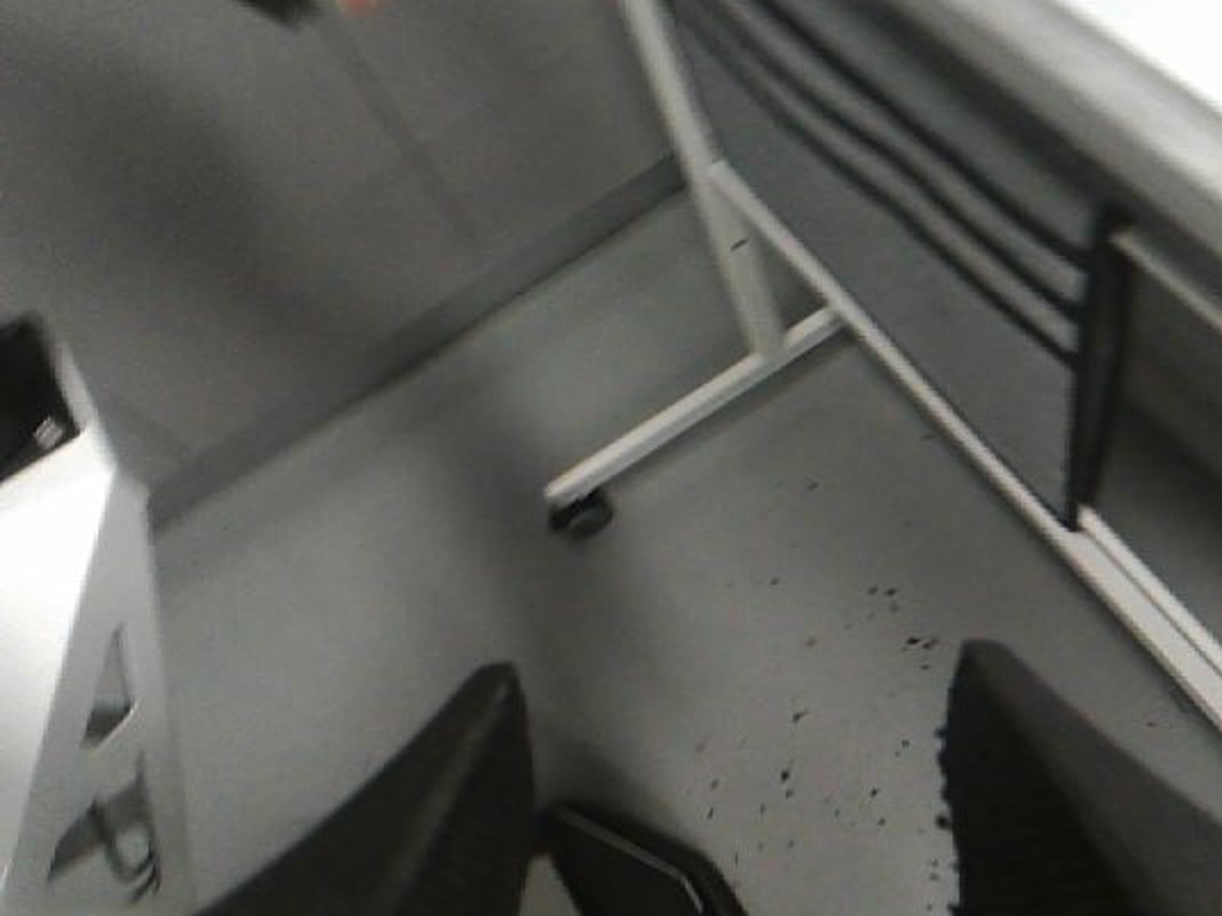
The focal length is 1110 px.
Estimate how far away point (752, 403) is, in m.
1.229
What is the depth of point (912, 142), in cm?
52.4
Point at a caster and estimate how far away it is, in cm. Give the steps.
Location: (581, 519)
Endpoints: (551, 531), (610, 506)
Size in the image = √((610 - 551)² + (531 - 506)²) = 64 px
Physical size ≈ 6.9 cm
Depth = focal length · physical size / size in the image = 1110 · 6.9 / 64 = 119.7 cm
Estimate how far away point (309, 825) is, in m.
1.108
